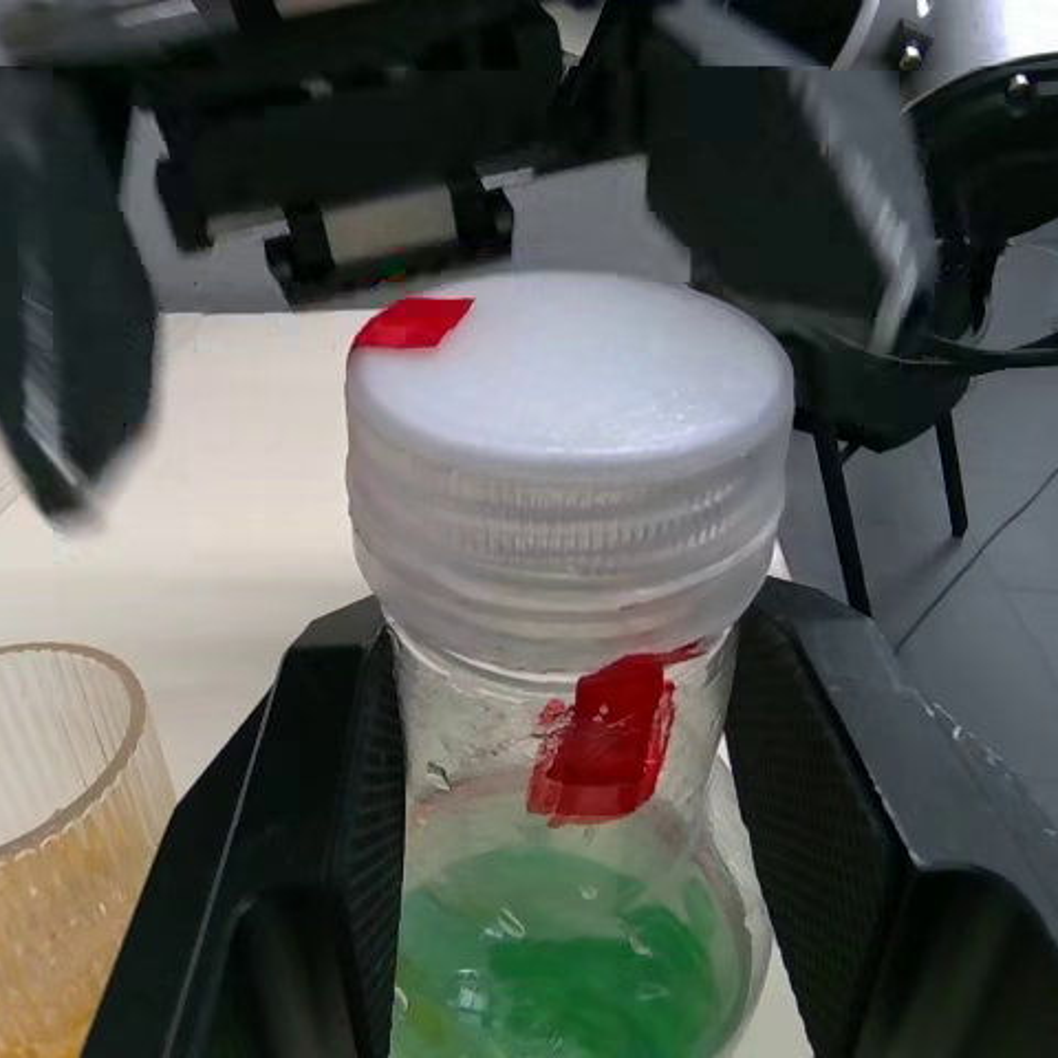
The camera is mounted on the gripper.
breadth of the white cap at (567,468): 3.3 cm
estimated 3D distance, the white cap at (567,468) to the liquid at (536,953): 5.5 cm
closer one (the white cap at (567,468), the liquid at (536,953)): the white cap
